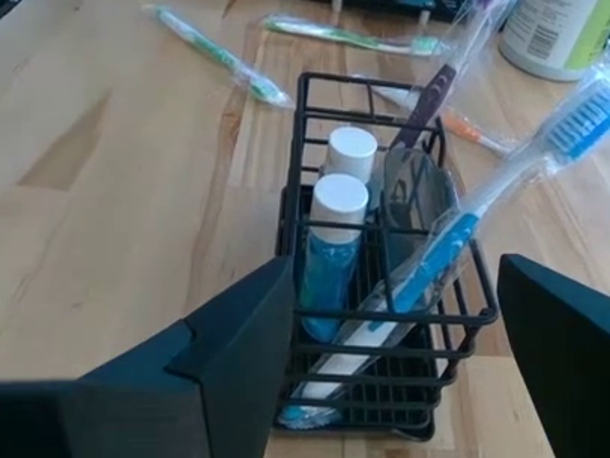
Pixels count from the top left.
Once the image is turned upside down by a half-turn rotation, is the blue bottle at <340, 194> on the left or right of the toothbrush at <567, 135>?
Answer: right
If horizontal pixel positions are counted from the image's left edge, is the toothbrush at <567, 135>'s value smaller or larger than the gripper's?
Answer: larger
